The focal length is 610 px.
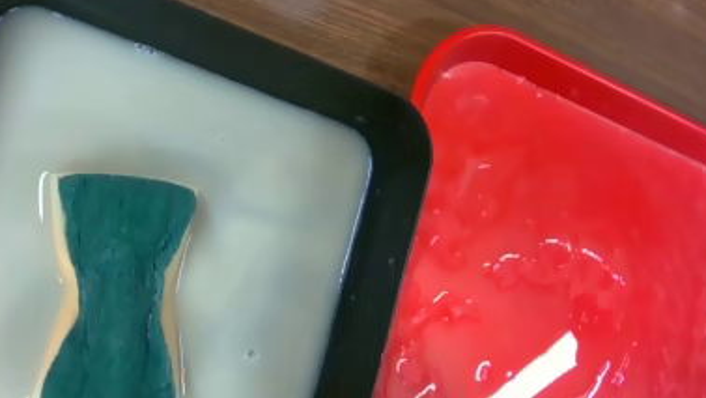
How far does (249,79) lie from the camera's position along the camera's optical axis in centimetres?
25.7

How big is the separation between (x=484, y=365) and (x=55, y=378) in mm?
204

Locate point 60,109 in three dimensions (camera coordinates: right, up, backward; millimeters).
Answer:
(-116, 36, -230)

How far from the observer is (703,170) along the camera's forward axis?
38.3cm

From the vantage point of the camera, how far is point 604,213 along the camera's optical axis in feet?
1.15

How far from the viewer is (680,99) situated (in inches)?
15.12

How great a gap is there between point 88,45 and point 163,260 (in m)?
0.09

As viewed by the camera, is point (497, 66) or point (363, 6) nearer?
point (363, 6)

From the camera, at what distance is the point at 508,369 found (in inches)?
12.46

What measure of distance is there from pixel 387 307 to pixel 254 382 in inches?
2.64

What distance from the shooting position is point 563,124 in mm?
340

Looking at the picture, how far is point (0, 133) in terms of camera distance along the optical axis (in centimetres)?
22.0

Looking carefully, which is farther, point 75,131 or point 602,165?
point 602,165

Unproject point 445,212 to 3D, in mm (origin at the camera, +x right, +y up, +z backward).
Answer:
(44, -7, -305)

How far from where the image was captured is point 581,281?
0.34m

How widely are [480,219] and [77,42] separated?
20.5 centimetres

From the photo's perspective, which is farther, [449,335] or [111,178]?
[449,335]

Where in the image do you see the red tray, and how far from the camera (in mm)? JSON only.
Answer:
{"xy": [583, 266], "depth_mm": 341}
